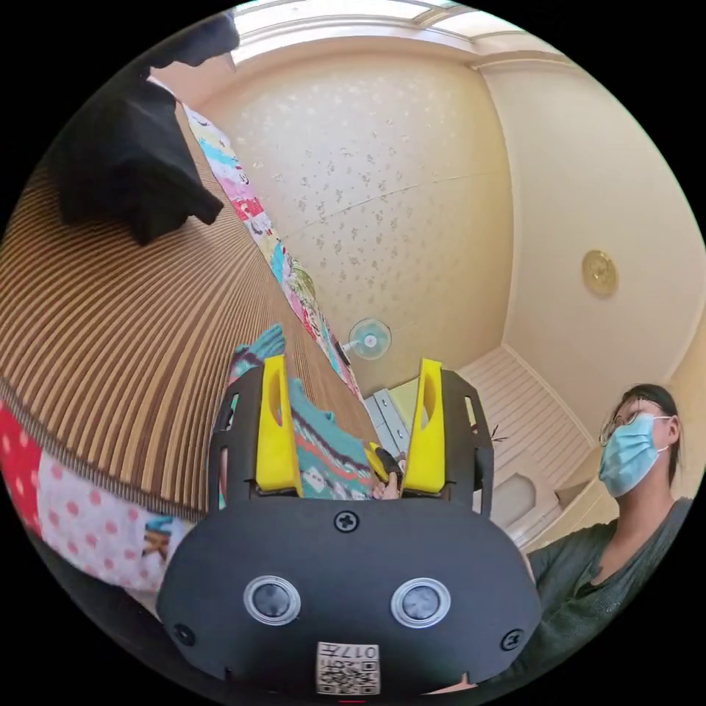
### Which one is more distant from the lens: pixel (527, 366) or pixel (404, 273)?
pixel (527, 366)

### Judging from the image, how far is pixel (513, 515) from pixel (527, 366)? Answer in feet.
approx. 8.6 ft

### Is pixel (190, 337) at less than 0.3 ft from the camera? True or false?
false

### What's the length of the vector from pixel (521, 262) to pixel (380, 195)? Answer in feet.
approx. 7.5 ft

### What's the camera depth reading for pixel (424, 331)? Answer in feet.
approx. 9.3 ft

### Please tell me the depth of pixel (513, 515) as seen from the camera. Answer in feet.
approx. 6.4 ft

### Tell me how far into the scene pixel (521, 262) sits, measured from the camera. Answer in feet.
approx. 7.4 ft

